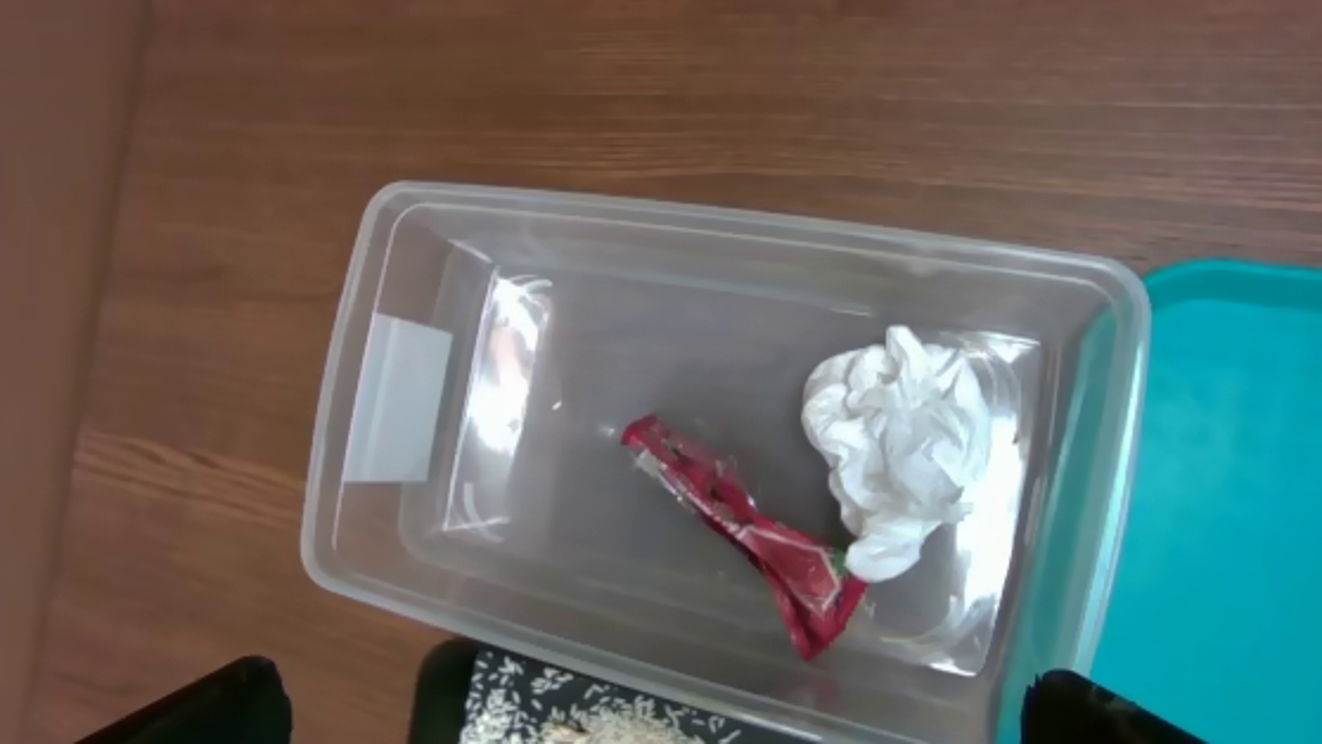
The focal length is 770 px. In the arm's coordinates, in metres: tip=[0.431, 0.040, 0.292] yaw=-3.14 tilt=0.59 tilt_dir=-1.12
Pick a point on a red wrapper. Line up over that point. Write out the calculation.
Red wrapper: at (816, 593)
Where the gripper would land: (817, 543)
Error right in the image ≈ -0.001 m
Error up in the image ≈ -0.024 m
Image right, in the arm's axes = (cos(yaw), sin(yaw)) = (cos(-3.14), sin(-3.14)) = (-1.000, -0.002)
Image up, in the arm's axes = (-sin(yaw), cos(yaw)) = (0.002, -1.000)
Move = error right × image right + error up × image up = -0.001 × (-1.000, -0.002) + (-0.024) × (0.002, -1.000) = (0.001, 0.024) m
Target = tip + move = (0.431, 0.040) + (0.001, 0.024) = (0.432, 0.064) m
Distance to move = √(0.001² + 0.024²) = 0.024 m
Already lined up (within 0.02 m)? 0.024 ≥ 0.02, so no
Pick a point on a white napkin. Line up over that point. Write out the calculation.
White napkin: at (896, 403)
Where the gripper would land: (817, 543)
Error right in the image ≈ 0.034 m
Error up in the image ≈ 0.061 m
Image right, in the arm's axes = (cos(yaw), sin(yaw)) = (cos(-3.14), sin(-3.14)) = (-1.000, -0.002)
Image up, in the arm's axes = (-sin(yaw), cos(yaw)) = (0.002, -1.000)
Move = error right × image right + error up × image up = 0.034 × (-1.000, -0.002) + 0.061 × (0.002, -1.000) = (-0.034, -0.061) m
Target = tip + move = (0.431, 0.040) + (-0.034, -0.061) = (0.397, -0.021) m
Distance to move = √((-0.034)² + (-0.061)²) = 0.070 m
Already lined up (within 0.02 m)? 0.070 ≥ 0.02, so no
